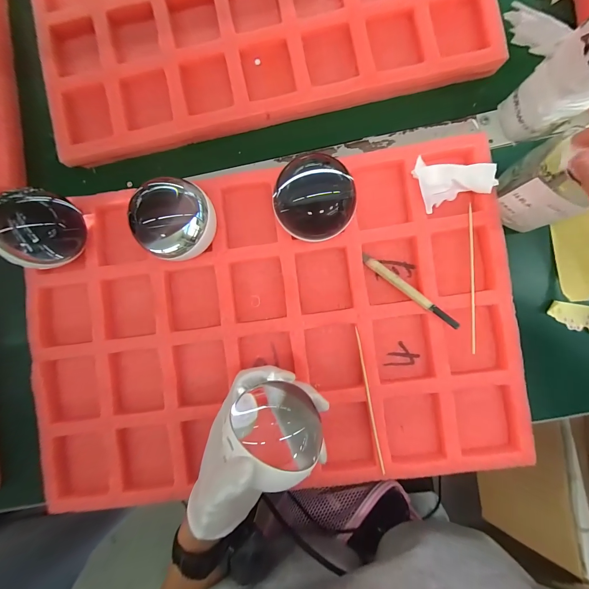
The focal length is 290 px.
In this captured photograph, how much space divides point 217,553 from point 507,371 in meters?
0.33

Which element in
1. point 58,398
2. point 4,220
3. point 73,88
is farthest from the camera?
point 73,88

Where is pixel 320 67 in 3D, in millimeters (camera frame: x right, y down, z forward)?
(29, -247, 318)

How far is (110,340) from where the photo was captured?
0.31 metres

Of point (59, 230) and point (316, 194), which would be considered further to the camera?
point (59, 230)

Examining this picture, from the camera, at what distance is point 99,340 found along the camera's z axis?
30.3 centimetres

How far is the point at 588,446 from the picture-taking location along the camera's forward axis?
59.4 cm

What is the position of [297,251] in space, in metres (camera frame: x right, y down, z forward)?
(0.003, -0.045, 0.306)

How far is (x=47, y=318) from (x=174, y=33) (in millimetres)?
347

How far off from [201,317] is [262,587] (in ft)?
0.87

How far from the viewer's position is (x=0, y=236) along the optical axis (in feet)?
0.84

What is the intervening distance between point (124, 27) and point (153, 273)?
0.947 feet

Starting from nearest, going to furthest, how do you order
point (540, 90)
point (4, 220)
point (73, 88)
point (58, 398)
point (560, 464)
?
1. point (4, 220)
2. point (540, 90)
3. point (58, 398)
4. point (73, 88)
5. point (560, 464)

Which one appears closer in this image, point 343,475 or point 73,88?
point 343,475

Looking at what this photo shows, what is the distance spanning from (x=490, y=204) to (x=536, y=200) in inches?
1.40

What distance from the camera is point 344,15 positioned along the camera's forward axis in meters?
0.32

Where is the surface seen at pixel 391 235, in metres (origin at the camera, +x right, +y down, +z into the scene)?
(0.099, -0.061, 0.300)

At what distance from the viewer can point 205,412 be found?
315mm

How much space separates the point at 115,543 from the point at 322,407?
3.961 feet

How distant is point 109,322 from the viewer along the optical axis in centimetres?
31.2

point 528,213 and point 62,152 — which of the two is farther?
point 62,152

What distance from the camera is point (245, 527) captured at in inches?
10.93

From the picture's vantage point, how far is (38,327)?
0.32 meters
